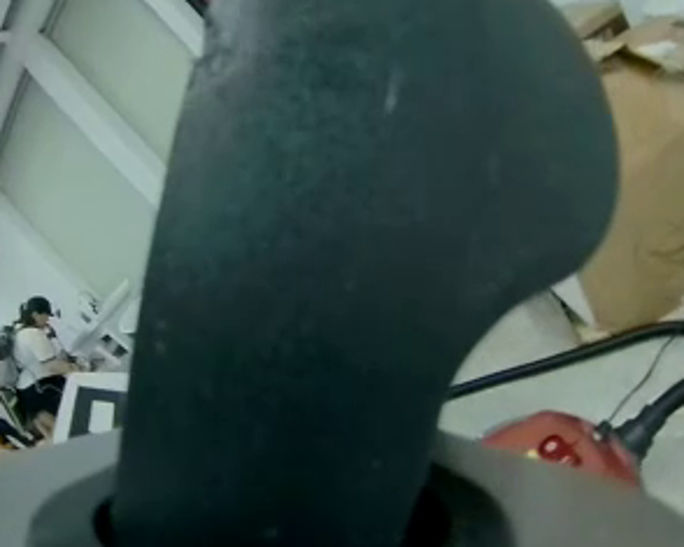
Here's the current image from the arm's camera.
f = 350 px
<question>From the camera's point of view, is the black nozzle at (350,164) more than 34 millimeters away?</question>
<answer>yep</answer>
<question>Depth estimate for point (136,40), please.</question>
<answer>~1575 millimeters</answer>
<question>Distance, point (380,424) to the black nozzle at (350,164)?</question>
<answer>~45 millimeters</answer>
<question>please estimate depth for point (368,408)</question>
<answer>~60 millimeters</answer>
